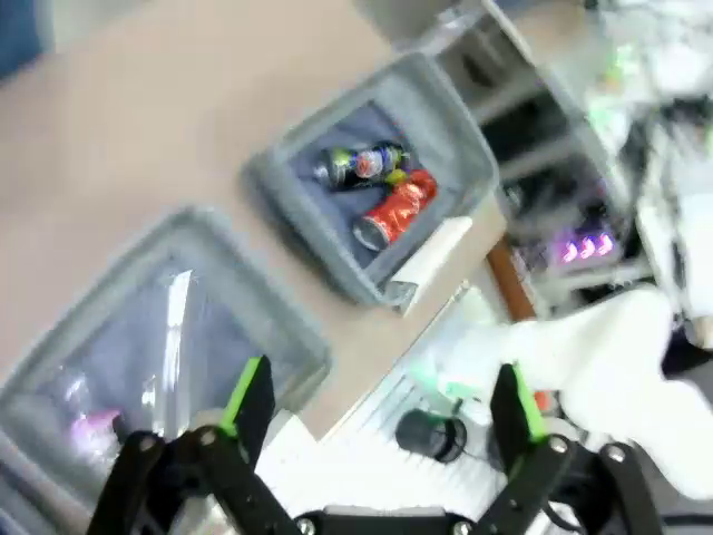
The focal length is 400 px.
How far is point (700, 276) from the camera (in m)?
1.14
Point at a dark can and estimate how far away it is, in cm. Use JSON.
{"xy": [342, 167], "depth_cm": 46.8}
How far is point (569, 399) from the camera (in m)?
0.47
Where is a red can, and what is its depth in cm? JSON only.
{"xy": [387, 222], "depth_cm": 49.1}
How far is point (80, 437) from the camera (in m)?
0.30
